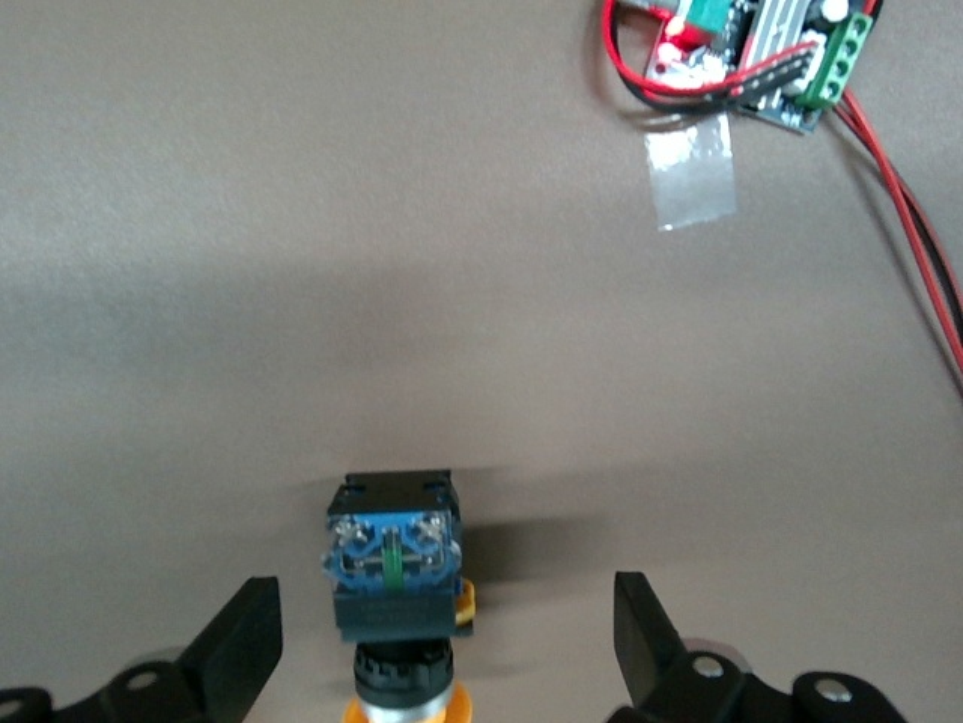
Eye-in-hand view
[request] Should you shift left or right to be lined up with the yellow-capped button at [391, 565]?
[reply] left
